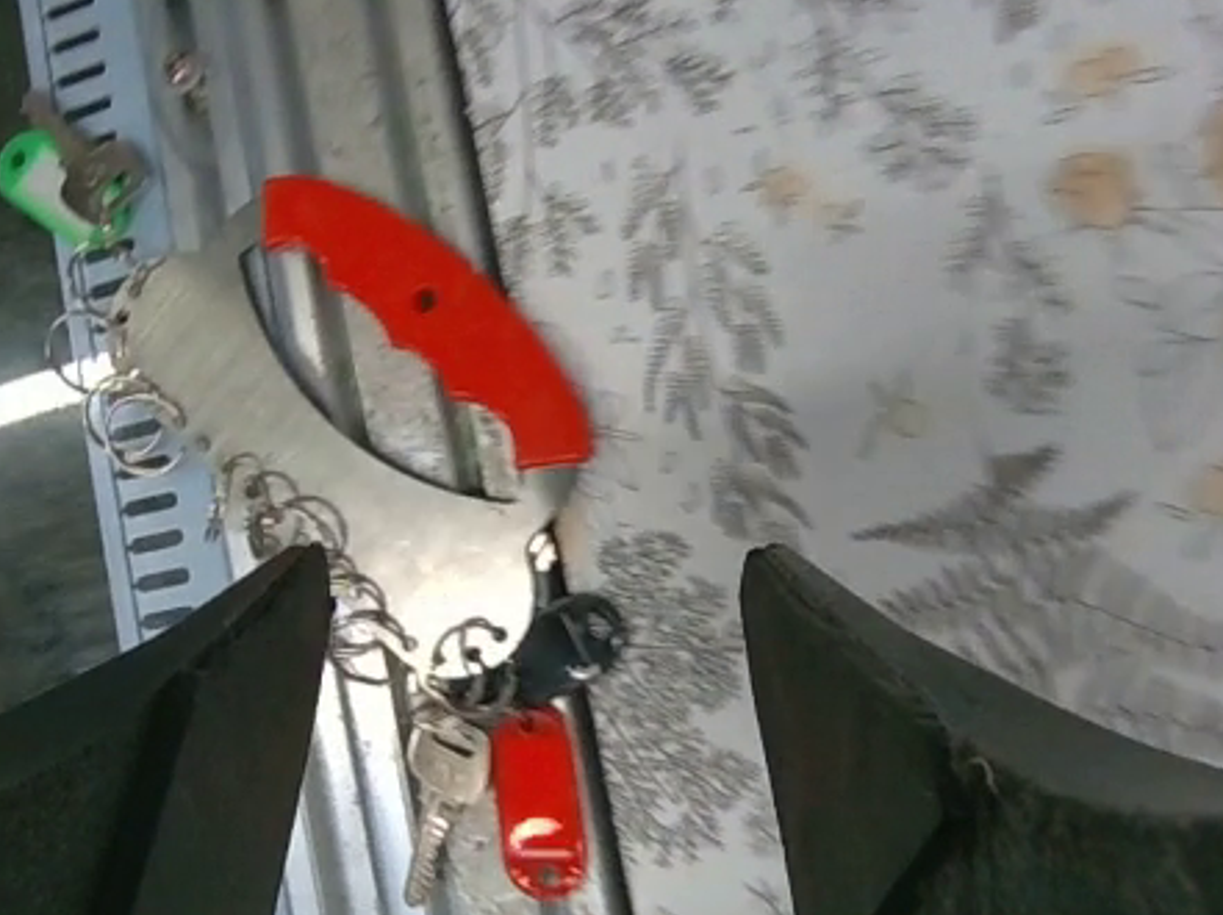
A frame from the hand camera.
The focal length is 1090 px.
(1) If you stood behind the camera looking the way it points, which hand would be on the side of the green-tagged key @ (29, 167): right or left?
(A) left
(B) right
Solution: (A)
(2) Which side of the green-tagged key @ (29, 167), left or right as the camera sees it, would you poke so that it slides farther from the red-tagged key @ (536, 752)?
(A) right
(B) left
Solution: (A)
(3) In a top-to-bottom list of what's in the photo, would the green-tagged key @ (29, 167) be placed ahead of the red-tagged key @ (536, 752)?
(A) yes
(B) no
Solution: (A)
